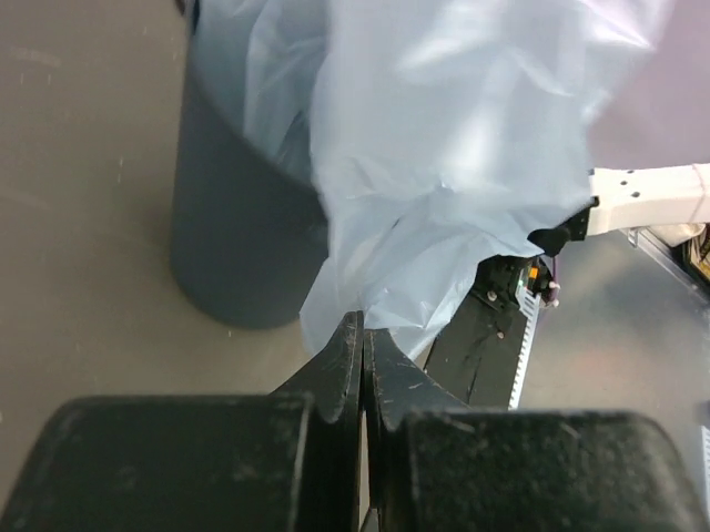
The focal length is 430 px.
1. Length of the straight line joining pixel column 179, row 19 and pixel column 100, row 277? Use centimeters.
35.0 centimeters
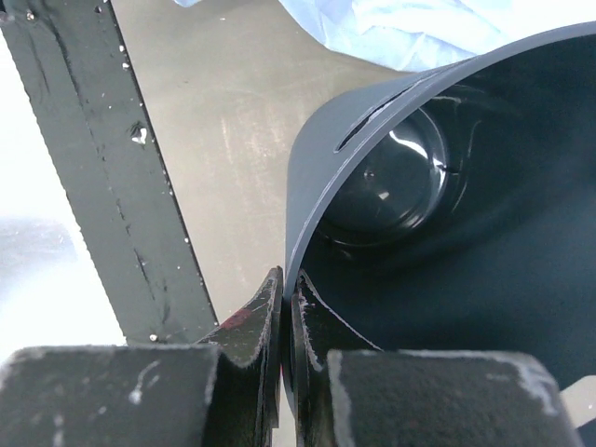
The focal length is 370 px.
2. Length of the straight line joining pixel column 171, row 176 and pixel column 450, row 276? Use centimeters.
28.9 centimeters
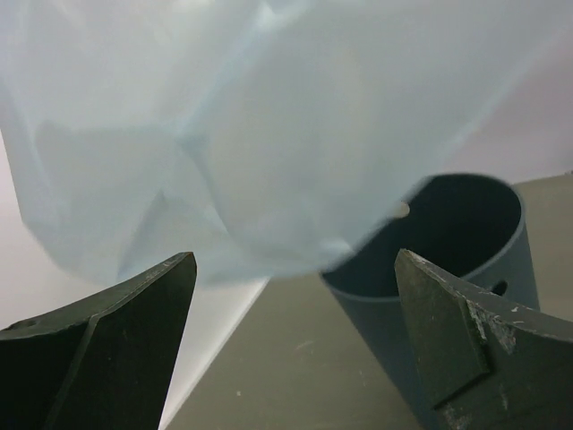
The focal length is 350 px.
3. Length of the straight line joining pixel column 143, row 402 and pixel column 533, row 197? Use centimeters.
75.9 centimeters
